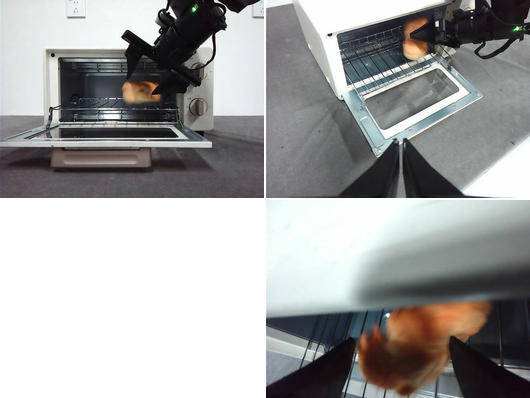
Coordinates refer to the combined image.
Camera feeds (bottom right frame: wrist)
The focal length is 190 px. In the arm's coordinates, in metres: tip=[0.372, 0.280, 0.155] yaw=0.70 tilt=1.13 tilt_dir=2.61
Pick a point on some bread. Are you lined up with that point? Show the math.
Bread: at (419, 344)
Where the gripper would land, going straight down: (402, 342)
Gap right in the image ≈ 0.012 m
Gap up in the image ≈ -0.003 m
Image right, in the arm's axes = (cos(yaw), sin(yaw)) = (cos(0.70), sin(0.70)) = (0.765, 0.644)
Image up, in the arm's axes = (-sin(yaw), cos(yaw)) = (-0.644, 0.765)
Move = gap right · image right + gap up · image up = 0.012 · (0.765, 0.644) + (-0.003) · (-0.644, 0.765) = (0.011, 0.005) m
New position = tip + move = (0.372, 0.280) + (0.011, 0.005) = (0.383, 0.285) m
Distance to move = √(0.011² + 0.005²) = 0.012 m
Lined up (within 0.02 m)? 0.012 < 0.02, so yes
